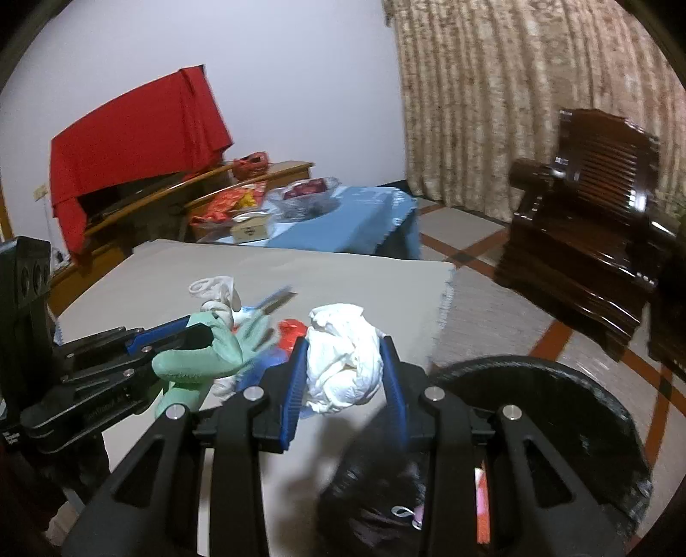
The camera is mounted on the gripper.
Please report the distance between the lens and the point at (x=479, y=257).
Approximately 1.42 m.
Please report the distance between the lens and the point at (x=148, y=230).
Approximately 1.30 m.
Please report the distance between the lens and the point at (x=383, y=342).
Approximately 0.12 m.
